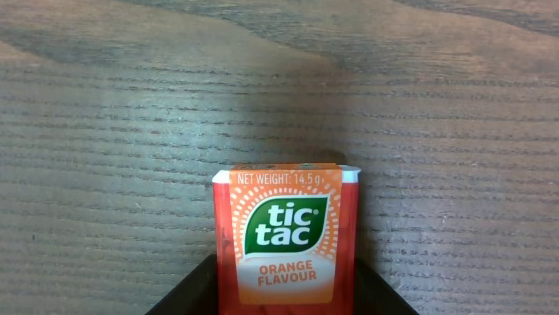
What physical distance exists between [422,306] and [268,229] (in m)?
0.059

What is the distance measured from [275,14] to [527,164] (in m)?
0.089

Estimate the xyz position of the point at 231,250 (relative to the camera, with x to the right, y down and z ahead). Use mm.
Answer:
(-12, 24, 82)

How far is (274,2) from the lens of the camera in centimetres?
9.5

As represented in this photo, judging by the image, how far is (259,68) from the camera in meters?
0.096

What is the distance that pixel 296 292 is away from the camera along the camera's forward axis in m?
0.082

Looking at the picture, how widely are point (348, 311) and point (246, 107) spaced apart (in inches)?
2.40

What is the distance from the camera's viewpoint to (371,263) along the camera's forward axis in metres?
0.100

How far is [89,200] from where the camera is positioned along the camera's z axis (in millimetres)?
98

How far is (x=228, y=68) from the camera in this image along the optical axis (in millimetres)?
96

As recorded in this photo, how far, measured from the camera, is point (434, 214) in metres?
0.099

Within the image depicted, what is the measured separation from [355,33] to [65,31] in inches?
3.38

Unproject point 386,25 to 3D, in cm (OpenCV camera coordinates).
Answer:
(3.2, -3.9, 9.6)

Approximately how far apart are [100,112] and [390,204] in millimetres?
92

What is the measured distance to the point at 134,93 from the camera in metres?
0.096

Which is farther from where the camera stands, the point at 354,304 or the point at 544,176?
the point at 544,176

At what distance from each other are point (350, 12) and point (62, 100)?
0.294 feet

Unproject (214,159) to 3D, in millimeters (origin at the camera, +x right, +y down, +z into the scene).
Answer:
(-19, 1, 98)

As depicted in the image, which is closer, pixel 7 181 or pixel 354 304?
pixel 354 304

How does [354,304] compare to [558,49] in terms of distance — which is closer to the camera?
[354,304]

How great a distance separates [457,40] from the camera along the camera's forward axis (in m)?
0.096
